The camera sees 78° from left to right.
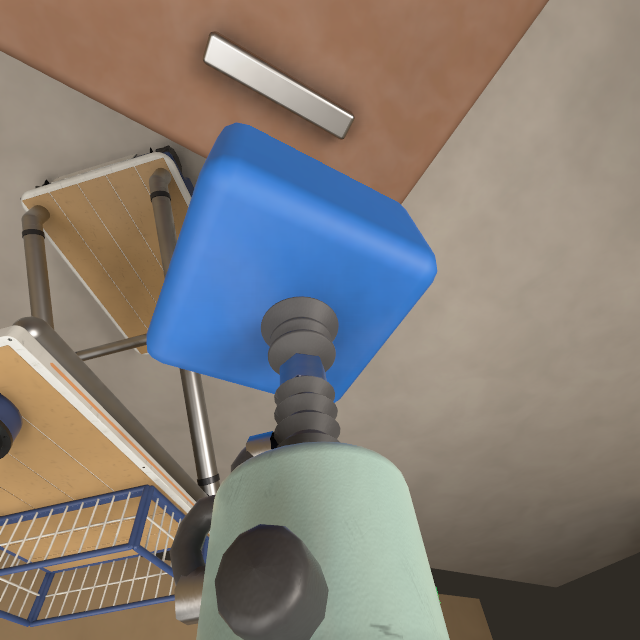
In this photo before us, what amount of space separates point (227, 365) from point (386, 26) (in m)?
0.527

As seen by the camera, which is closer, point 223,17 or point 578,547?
point 223,17

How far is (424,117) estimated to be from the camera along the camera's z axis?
0.550 meters

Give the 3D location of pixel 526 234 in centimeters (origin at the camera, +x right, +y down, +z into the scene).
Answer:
(84.7, -35.1, 160.0)

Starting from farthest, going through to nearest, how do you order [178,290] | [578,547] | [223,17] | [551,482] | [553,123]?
[578,547], [551,482], [553,123], [223,17], [178,290]

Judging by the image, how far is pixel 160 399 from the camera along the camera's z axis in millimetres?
2049

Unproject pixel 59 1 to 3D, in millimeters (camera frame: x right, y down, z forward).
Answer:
(-296, -362, 444)

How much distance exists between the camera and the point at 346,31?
48.2cm

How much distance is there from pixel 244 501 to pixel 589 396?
2816mm

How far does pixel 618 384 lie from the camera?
2.277m

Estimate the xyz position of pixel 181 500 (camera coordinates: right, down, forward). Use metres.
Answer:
(-0.293, 0.382, 0.826)

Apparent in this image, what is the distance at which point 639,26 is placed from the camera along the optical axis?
1179mm

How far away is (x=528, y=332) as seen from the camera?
195.3cm

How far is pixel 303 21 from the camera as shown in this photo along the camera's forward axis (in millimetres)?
472

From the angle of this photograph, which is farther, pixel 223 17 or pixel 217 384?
pixel 217 384

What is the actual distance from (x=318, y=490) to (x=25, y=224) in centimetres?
145.5

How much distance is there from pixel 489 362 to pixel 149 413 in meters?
1.844

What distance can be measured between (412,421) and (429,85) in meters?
2.083

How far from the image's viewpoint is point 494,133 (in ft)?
4.399

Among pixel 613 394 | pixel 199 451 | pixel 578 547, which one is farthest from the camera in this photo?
pixel 578 547

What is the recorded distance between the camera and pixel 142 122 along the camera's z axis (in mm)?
531

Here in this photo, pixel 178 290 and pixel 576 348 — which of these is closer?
pixel 178 290

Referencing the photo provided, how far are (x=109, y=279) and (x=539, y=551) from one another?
4544 mm
